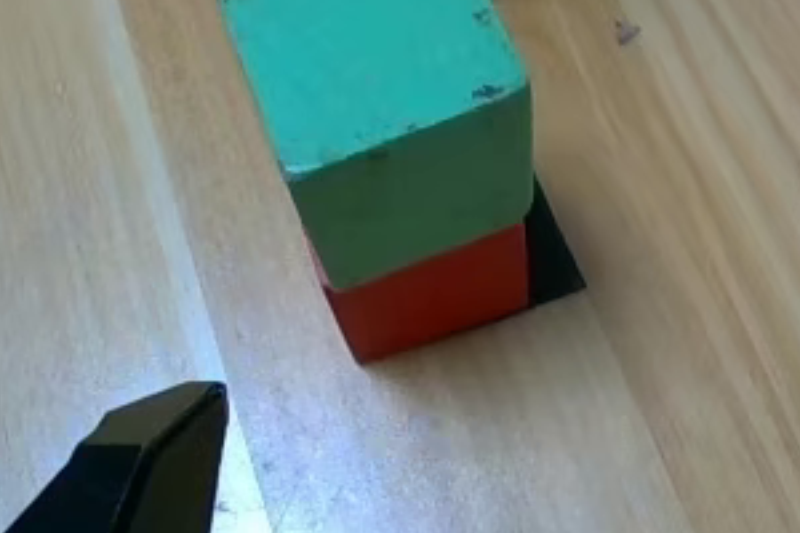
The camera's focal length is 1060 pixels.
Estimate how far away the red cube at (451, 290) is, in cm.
22.0
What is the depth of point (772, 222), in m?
0.232
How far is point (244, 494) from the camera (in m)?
0.221
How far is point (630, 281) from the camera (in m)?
0.230
